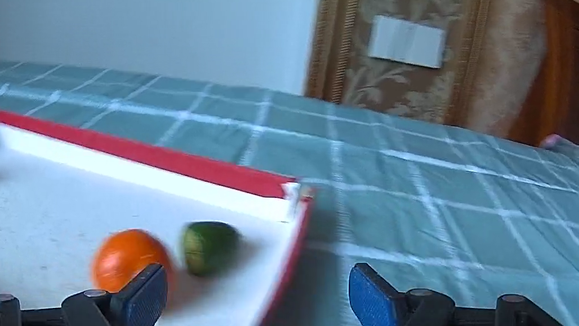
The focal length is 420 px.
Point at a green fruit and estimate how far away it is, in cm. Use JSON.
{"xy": [208, 243], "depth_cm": 23.9}
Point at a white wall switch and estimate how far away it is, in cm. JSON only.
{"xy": [399, 40], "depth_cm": 83.5}
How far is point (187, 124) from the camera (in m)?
0.474
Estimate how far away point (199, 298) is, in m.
0.231
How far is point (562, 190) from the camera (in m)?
0.467
